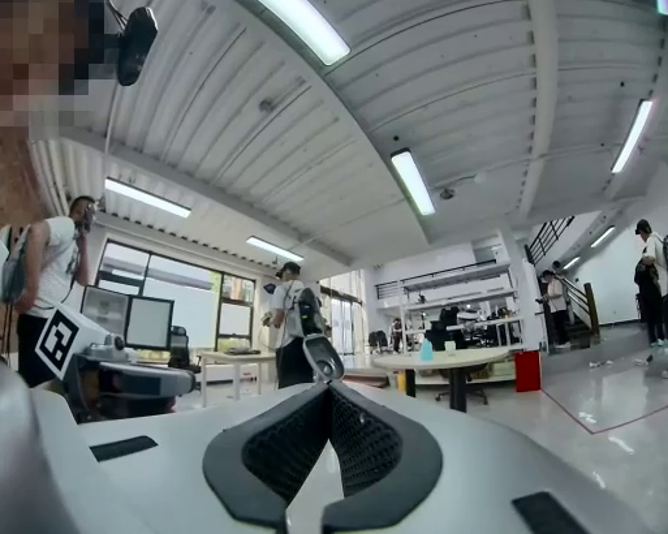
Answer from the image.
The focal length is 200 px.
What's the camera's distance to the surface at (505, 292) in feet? 8.1 feet
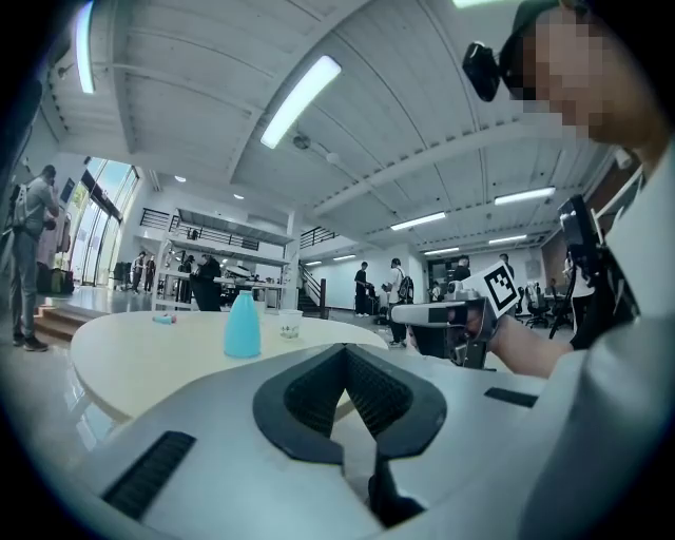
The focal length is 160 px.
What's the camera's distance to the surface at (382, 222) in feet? 13.3 feet
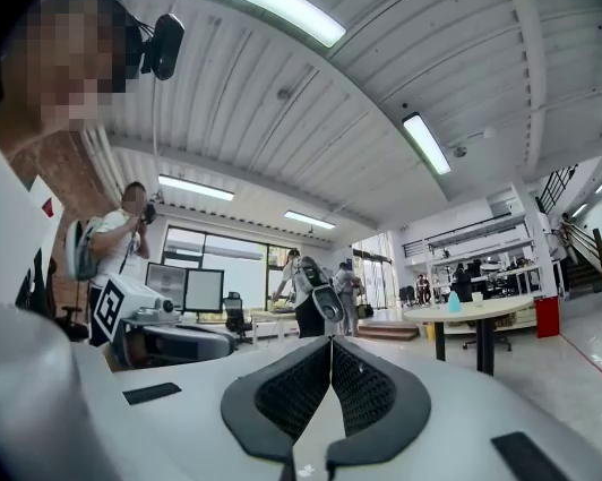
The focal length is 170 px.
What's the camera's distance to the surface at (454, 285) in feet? 6.0 feet
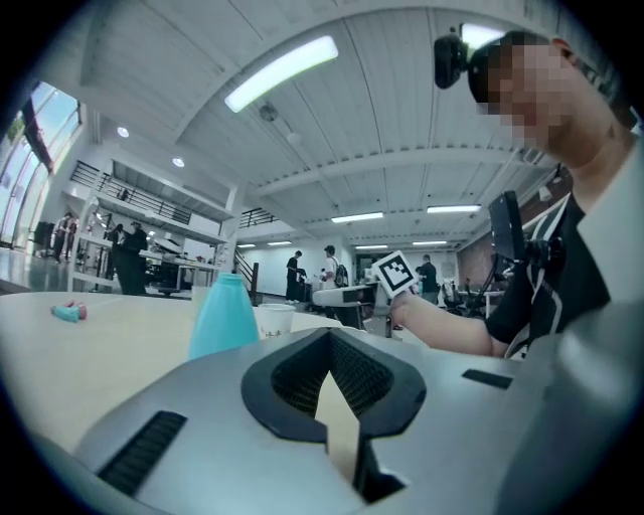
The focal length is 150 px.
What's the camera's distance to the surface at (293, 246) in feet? 17.9 feet
